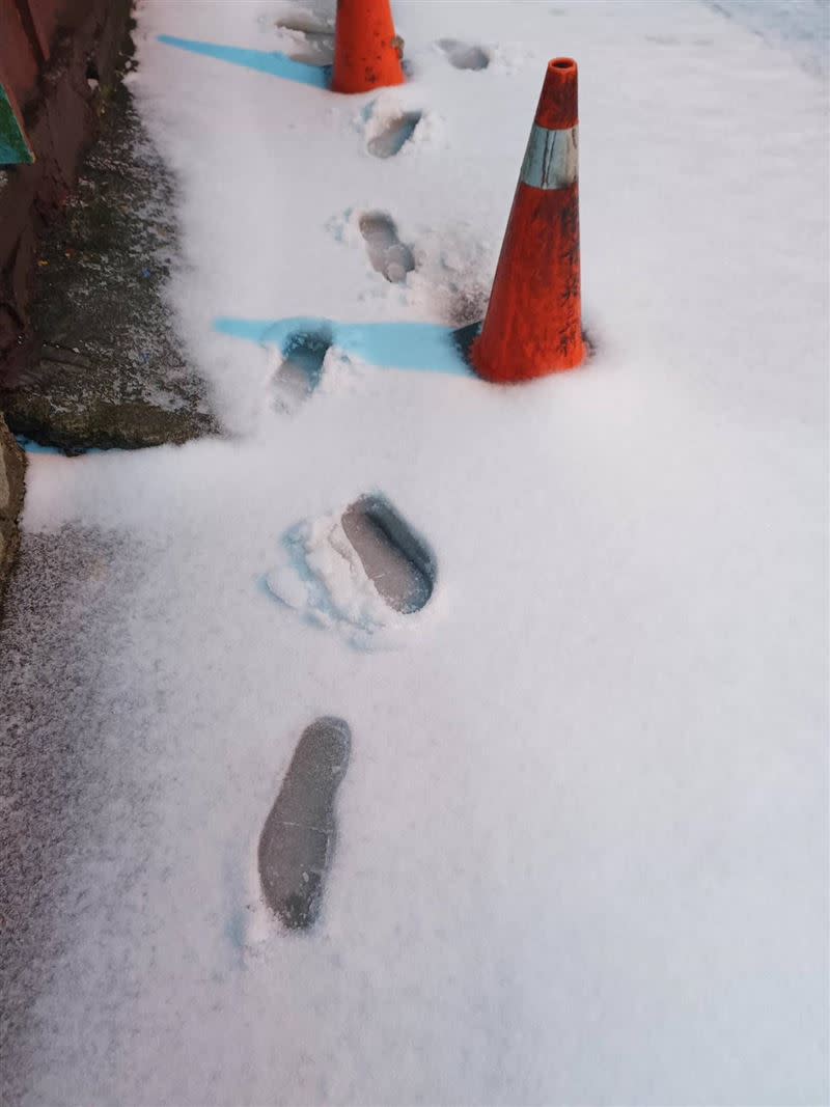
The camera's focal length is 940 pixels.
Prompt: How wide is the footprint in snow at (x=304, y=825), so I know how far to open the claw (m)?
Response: roughly 0.10 meters

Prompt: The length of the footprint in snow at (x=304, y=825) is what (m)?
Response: roughly 0.29 meters

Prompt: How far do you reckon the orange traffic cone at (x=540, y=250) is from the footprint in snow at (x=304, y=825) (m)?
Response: roughly 1.02 meters

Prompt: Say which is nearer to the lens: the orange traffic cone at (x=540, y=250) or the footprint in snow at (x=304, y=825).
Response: the footprint in snow

